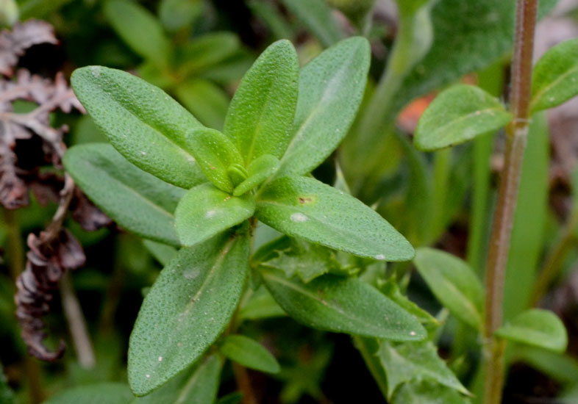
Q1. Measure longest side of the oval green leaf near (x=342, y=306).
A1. 1.3 centimeters

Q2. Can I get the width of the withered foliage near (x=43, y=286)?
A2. 0.4 centimeters

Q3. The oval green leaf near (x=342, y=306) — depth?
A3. 8.1 centimeters

